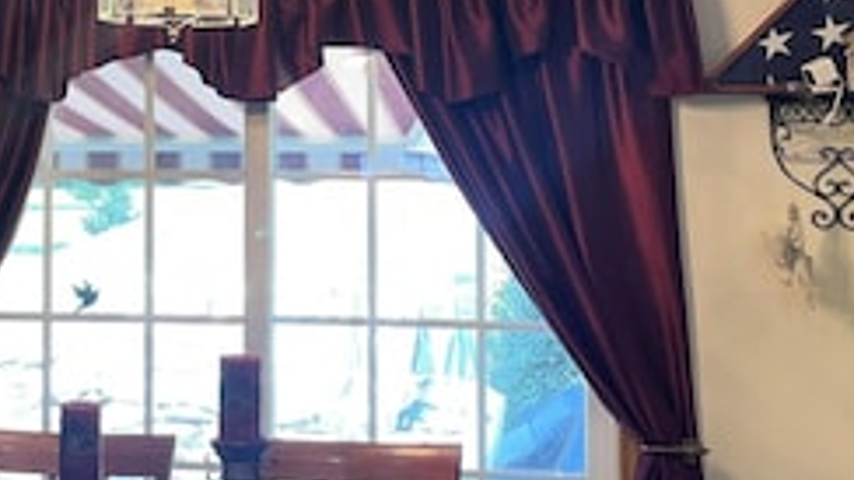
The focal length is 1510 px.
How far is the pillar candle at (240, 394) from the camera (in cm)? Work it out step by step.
Opposite edges: (241, 353), (240, 445)
Actual size ≈ 16.0 cm
Apparent size = √((241 − 240)² + (445 − 353)²) = 92 px
Distance from the camera = focal length × actual size ÷ apparent size = 1510 × 16.0 ÷ 92 = 262.6 cm
